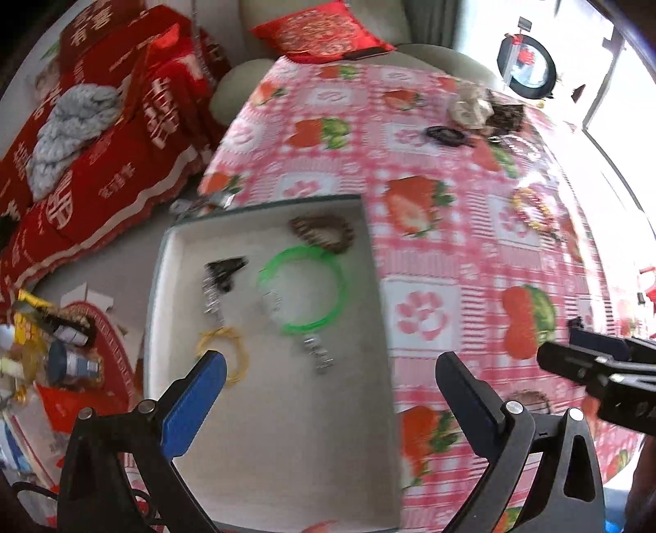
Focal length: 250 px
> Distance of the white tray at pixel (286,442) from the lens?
Measured from the camera, the white tray at pixel (286,442) is 18 cm away.
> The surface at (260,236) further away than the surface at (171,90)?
No.
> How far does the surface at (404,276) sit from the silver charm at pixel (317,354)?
As the crow flies, the silver charm at pixel (317,354) to the surface at (404,276) is 11 cm.
